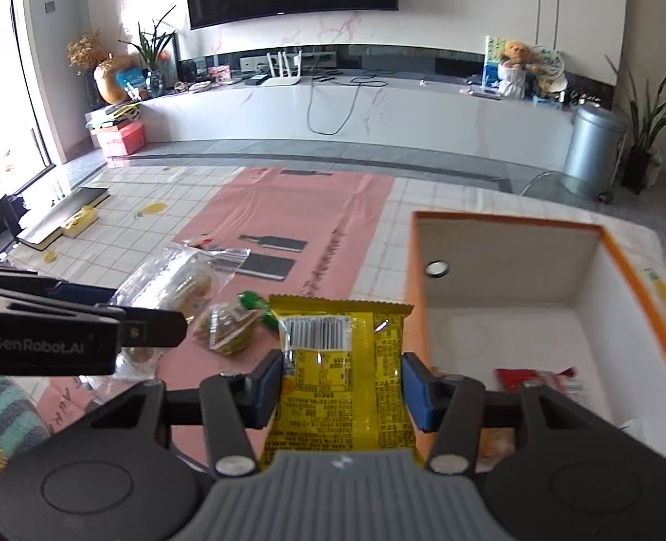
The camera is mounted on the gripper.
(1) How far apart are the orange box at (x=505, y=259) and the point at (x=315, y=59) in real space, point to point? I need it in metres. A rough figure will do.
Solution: About 1.88 metres, straight-line.
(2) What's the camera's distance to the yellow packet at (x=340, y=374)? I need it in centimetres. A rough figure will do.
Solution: Close to 13 centimetres.
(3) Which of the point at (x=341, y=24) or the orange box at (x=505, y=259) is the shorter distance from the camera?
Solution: The orange box at (x=505, y=259) is in front.
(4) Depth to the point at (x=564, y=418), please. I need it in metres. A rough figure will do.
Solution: I'd estimate 0.07 metres.
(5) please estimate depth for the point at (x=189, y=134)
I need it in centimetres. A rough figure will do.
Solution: 203 centimetres, roughly.
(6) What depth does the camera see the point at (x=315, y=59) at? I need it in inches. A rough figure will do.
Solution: 71 inches, roughly.
